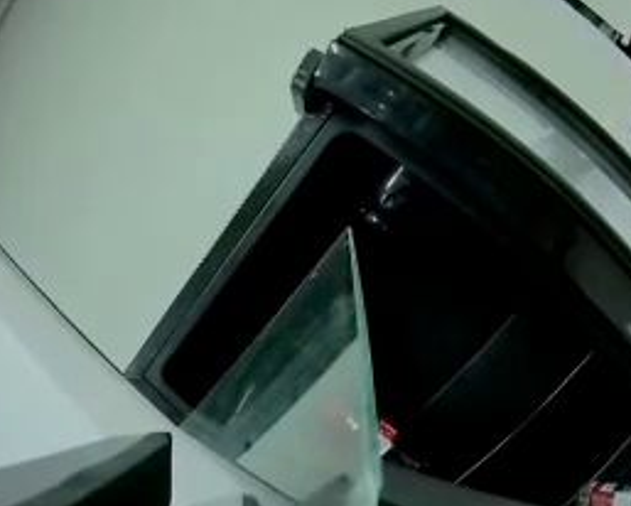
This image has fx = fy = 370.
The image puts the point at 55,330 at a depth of 1072 millimetres.
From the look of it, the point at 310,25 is 938 millimetres from the camera.
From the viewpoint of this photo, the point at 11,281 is 1082 millimetres away.
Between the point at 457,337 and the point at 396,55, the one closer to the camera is the point at 396,55.
